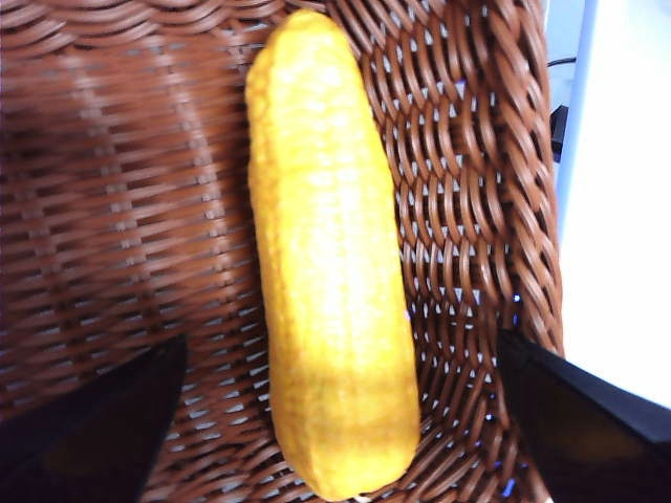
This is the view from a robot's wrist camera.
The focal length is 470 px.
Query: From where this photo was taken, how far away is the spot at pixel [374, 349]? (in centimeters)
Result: about 13.3 cm
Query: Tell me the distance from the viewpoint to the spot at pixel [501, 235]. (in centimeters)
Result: about 13.6 cm
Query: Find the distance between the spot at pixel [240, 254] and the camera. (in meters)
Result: about 0.165 m
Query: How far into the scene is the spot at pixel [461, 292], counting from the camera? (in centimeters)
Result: about 15.1 cm
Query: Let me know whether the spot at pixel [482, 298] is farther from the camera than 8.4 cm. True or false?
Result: true
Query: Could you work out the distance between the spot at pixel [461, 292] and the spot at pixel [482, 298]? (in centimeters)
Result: about 0.8 cm
